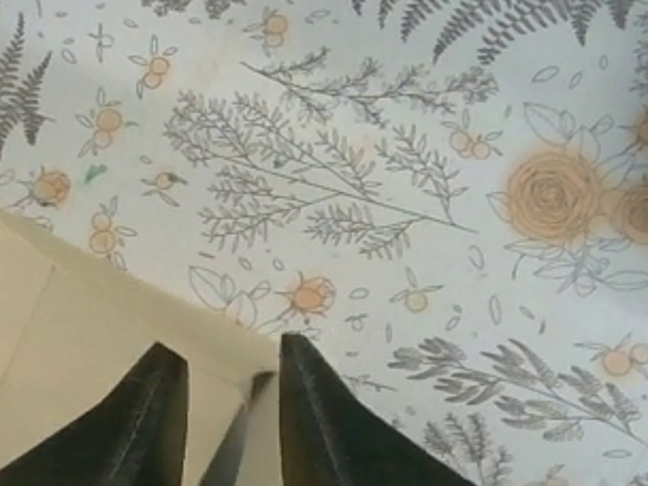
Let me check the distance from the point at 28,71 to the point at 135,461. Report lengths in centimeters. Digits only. 37.0
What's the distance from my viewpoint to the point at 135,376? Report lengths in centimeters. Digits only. 11.9
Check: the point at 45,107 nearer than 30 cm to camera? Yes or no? No.
